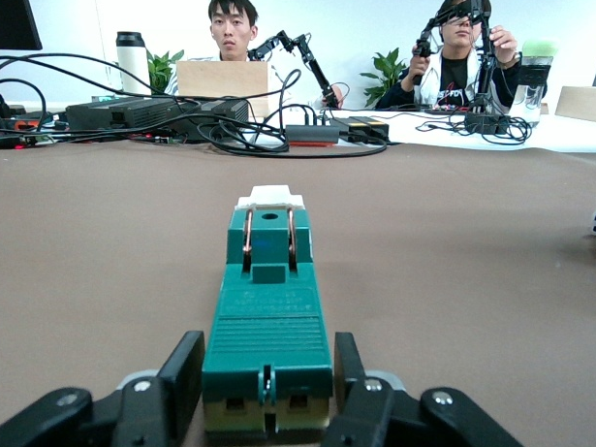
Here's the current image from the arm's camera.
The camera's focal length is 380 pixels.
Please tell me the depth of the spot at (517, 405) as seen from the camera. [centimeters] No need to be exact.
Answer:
About 14 cm.
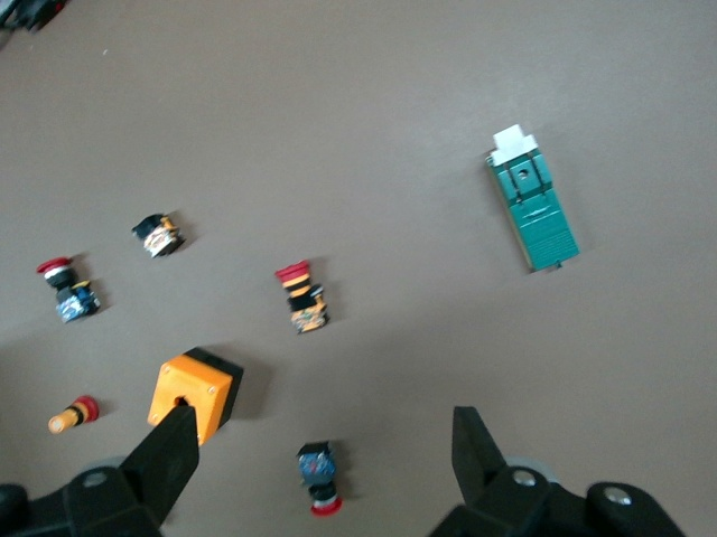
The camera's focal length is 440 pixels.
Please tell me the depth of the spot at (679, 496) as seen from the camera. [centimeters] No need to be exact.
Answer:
About 44 cm.
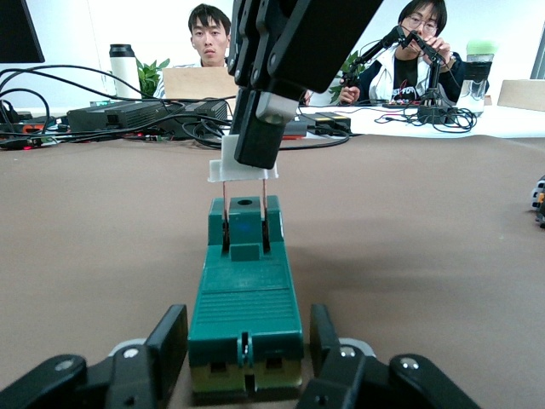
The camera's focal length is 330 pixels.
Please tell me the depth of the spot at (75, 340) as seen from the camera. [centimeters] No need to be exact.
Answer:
About 16 cm.
